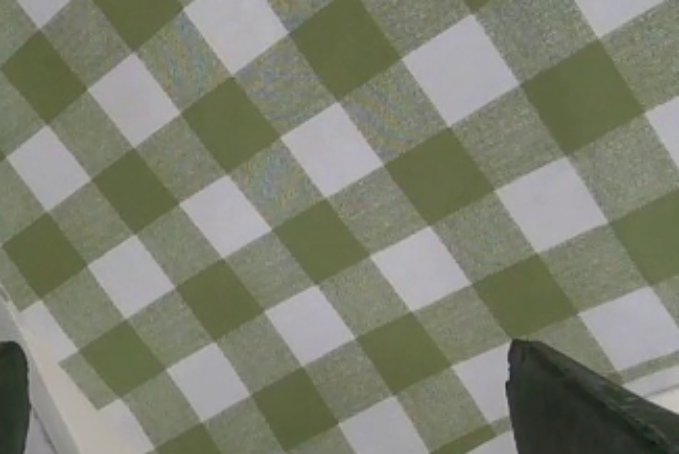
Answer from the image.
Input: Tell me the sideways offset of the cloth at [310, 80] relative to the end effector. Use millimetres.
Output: right: 13
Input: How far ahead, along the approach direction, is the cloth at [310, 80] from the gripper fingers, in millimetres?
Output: 125
